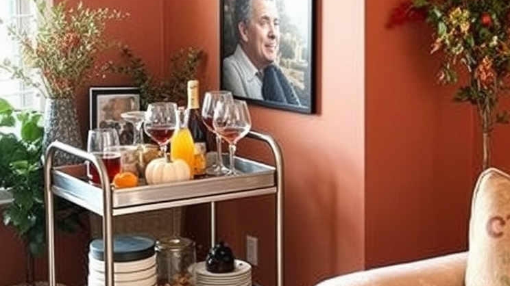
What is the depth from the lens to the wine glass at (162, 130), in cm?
356.2
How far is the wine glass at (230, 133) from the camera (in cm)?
355.5
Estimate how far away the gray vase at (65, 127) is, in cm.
408.6
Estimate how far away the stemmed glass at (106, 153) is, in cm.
342.0
